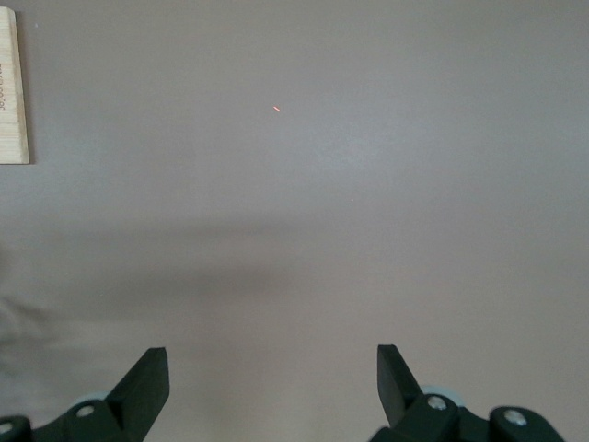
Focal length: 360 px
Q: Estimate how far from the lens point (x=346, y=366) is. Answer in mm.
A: Maybe 635 mm.
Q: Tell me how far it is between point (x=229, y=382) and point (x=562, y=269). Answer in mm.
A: My estimate is 621 mm.
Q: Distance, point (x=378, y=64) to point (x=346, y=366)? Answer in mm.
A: Around 517 mm, point to point.
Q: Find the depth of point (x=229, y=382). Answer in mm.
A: Point (x=229, y=382) sits about 638 mm away.
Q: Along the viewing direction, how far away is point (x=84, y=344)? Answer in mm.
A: Point (x=84, y=344) sits about 627 mm away.
